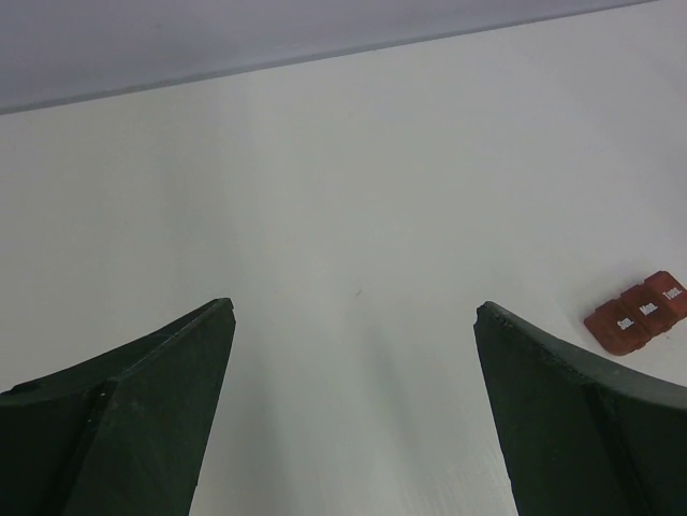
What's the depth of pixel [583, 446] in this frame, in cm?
I'd estimate 8 centimeters.
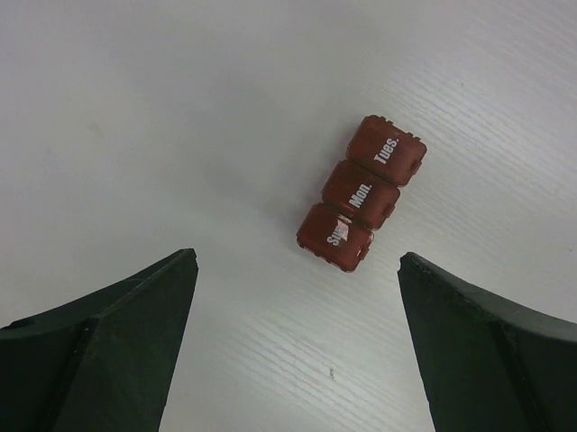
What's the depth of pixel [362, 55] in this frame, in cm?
I'd estimate 21 centimeters.
